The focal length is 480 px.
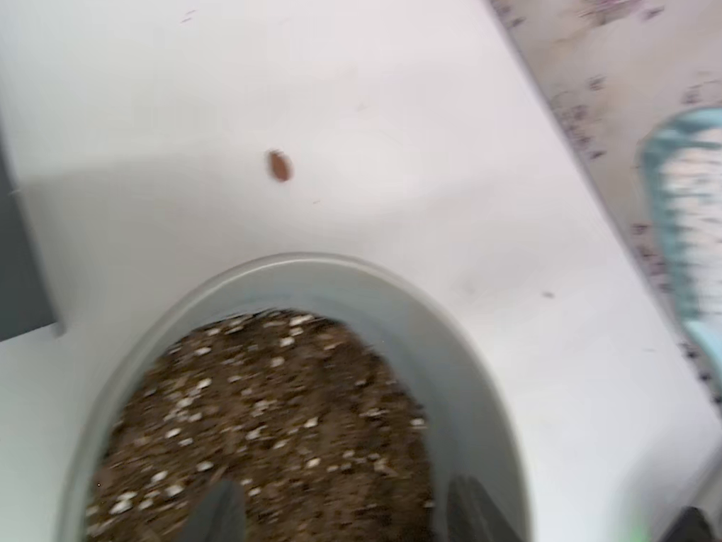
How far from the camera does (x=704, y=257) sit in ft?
0.508

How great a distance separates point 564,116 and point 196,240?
0.616 m

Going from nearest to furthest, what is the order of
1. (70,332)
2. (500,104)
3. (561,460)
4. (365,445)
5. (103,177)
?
1. (365,445)
2. (70,332)
3. (103,177)
4. (561,460)
5. (500,104)

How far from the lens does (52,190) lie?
0.338m

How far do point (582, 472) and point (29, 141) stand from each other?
548 mm

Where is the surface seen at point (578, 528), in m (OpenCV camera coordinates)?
(0.198, 0.217, 0.458)

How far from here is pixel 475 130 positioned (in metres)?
0.570

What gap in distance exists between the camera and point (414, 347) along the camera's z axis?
27.2 centimetres

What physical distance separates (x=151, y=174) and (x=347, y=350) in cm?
21.8

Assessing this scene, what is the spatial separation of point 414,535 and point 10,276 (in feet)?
0.896

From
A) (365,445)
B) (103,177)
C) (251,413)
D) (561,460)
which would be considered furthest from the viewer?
(561,460)

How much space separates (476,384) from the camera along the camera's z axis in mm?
253

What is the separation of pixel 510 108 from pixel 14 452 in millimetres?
598

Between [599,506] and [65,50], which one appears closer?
[65,50]

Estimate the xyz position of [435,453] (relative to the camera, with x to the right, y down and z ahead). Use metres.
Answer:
(0.044, 0.100, 0.294)

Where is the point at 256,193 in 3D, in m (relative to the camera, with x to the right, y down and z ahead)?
(-0.093, -0.065, 0.413)

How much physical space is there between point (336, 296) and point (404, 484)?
110mm

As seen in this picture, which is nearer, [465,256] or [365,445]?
[365,445]

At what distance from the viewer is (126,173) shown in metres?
0.367

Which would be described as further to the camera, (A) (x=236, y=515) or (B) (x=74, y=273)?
(B) (x=74, y=273)

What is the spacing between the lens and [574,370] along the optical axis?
517 mm

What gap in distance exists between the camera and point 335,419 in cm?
27.2

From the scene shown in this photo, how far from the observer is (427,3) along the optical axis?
1.992 ft
